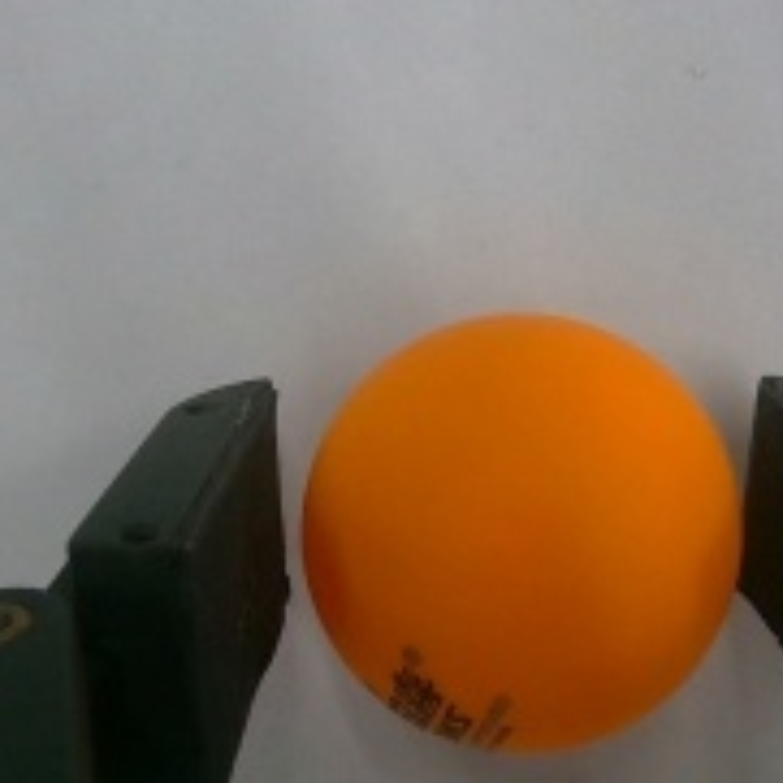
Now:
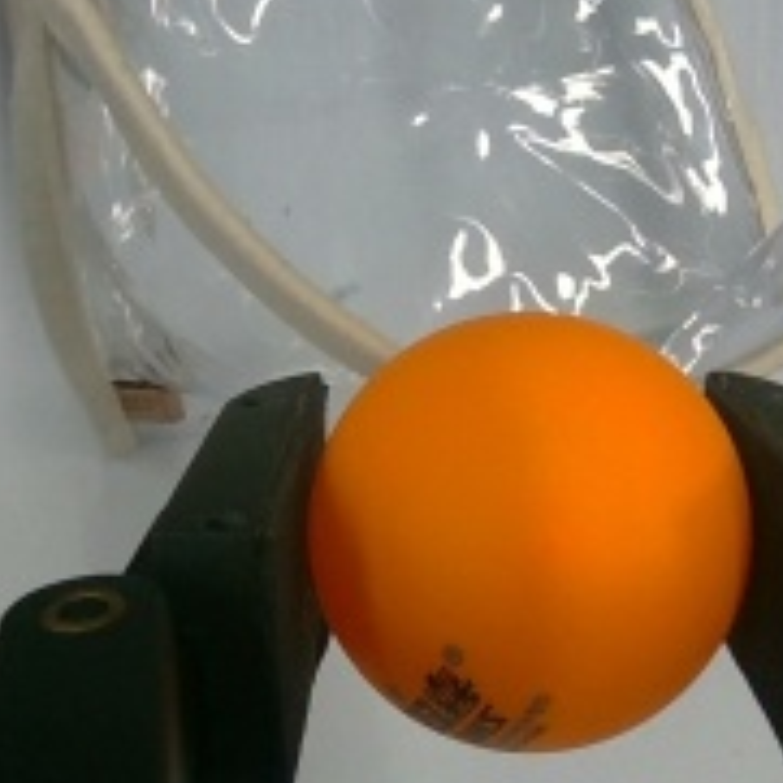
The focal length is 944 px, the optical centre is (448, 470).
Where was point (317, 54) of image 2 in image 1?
out of view
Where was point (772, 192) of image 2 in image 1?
out of view
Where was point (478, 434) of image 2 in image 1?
moved
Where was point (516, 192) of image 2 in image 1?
out of view
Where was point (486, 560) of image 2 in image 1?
moved
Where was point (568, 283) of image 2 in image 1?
out of view
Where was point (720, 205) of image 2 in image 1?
out of view
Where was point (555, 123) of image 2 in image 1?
out of view
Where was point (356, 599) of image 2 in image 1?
on the gripper
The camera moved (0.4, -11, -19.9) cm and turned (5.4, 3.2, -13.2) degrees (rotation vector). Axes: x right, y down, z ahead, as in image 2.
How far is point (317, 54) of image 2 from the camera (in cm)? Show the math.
Match in image 1: out of view, so can't triangulate
Depth ≈ 34.0 cm
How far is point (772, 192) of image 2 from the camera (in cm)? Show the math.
Match in image 1: out of view, so can't triangulate
Depth ≈ 33.8 cm
